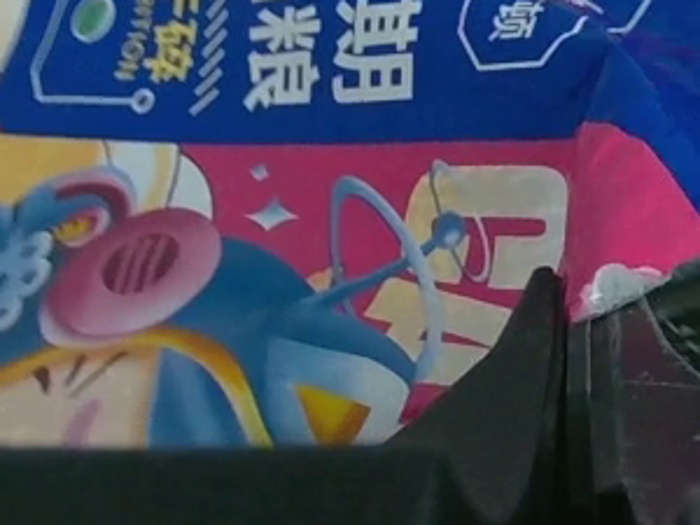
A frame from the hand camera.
Operator: Estimate the distance from the camera to point (435, 211). Use inches.
Robot: ~6.8 inches
Operator: How far back is point (570, 292) relative to point (470, 397), as seen by the camera in inches?
Robot: ~1.3 inches
Operator: Depth of point (465, 400) from the viewer in inches?
Robot: ~3.7 inches
